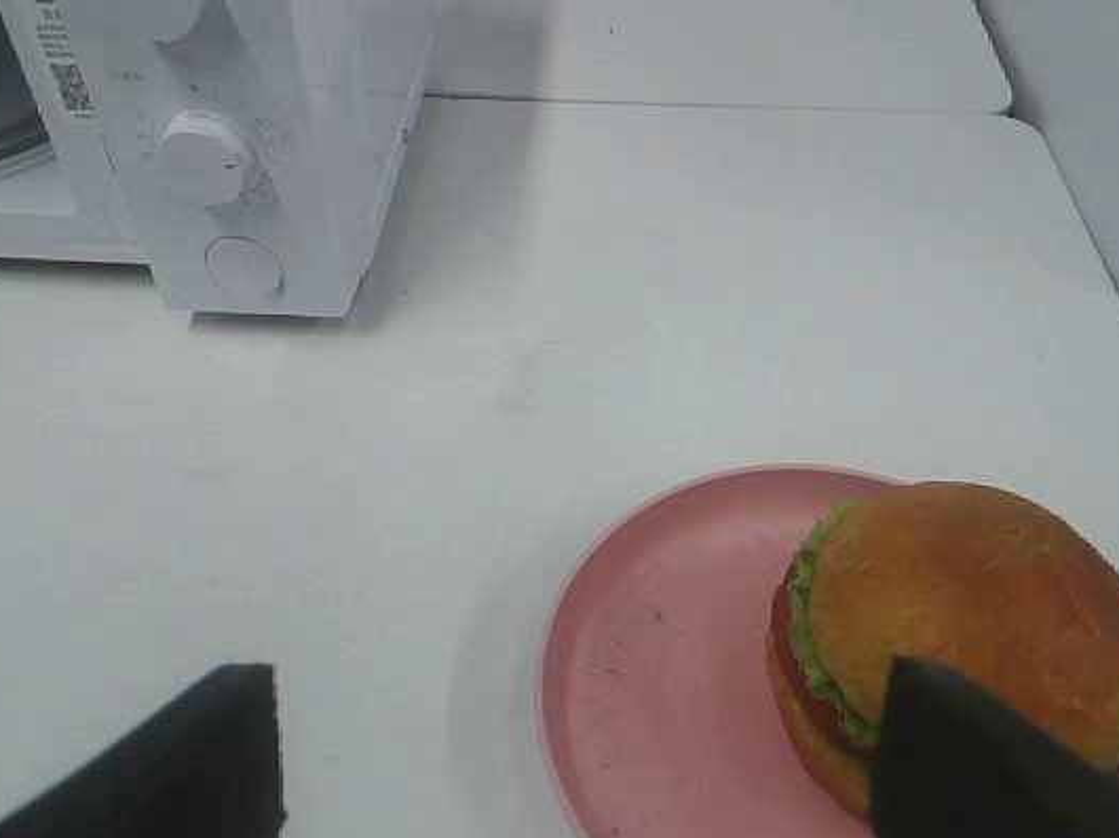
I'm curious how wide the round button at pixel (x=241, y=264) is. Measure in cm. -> 3.6 centimeters
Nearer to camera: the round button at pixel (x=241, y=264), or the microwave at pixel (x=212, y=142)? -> the microwave
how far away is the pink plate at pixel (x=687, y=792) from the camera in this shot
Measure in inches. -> 14.7 inches
